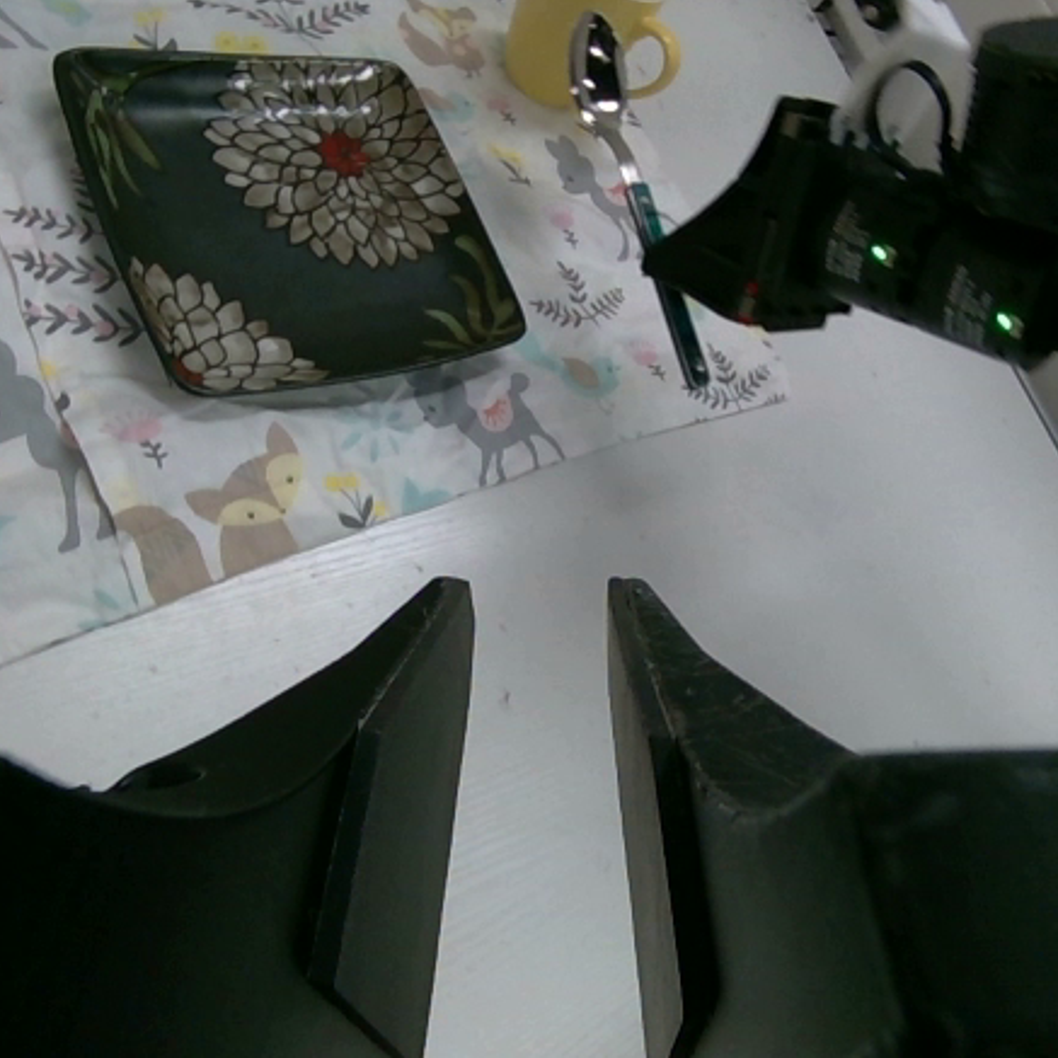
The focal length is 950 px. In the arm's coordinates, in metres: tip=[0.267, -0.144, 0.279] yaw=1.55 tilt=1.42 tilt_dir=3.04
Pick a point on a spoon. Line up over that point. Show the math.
Spoon: at (599, 83)
Going straight down, the gripper lands at: (223, 841)
Offset right in the picture ≈ 0.107 m
Offset up in the picture ≈ 0.367 m
Picture right, in the arm's axes = (cos(yaw), sin(yaw)) = (cos(1.55), sin(1.55)) = (0.021, 1.000)
Picture up, in the arm's axes = (-sin(yaw), cos(yaw)) = (-1.000, 0.021)
Move = offset right · picture right + offset up · picture up = 0.107 · (0.021, 1.000) + 0.367 · (-1.000, 0.021) = (-0.365, 0.115) m
Goal = tip + move = (0.267, -0.144) + (-0.365, 0.115) = (-0.098, -0.029) m
Distance to move = √((-0.365)² + 0.115²) = 0.383 m
Lined up before the move (within 0.02 m)? 0.383 ≥ 0.02, so no
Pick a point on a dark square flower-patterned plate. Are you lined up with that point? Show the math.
Dark square flower-patterned plate: at (286, 211)
Going straight down, the gripper lands at: (223, 841)
Offset right in the picture ≈ -0.023 m (measured in the arm's xy plane; from this camera angle, the point appears right of the landing spot)
Offset up in the picture ≈ 0.301 m
Picture right, in the arm's axes = (cos(yaw), sin(yaw)) = (cos(1.55), sin(1.55)) = (0.021, 1.000)
Picture up, in the arm's axes = (-sin(yaw), cos(yaw)) = (-1.000, 0.021)
Move = offset right · picture right + offset up · picture up = -0.023 · (0.021, 1.000) + 0.301 · (-1.000, 0.021) = (-0.301, -0.017) m
Goal = tip + move = (0.267, -0.144) + (-0.301, -0.017) = (-0.034, -0.161) m
Distance to move = √((-0.301)² + (-0.017)²) = 0.301 m
Lined up (within 0.02 m)? 0.301 ≥ 0.02, so no
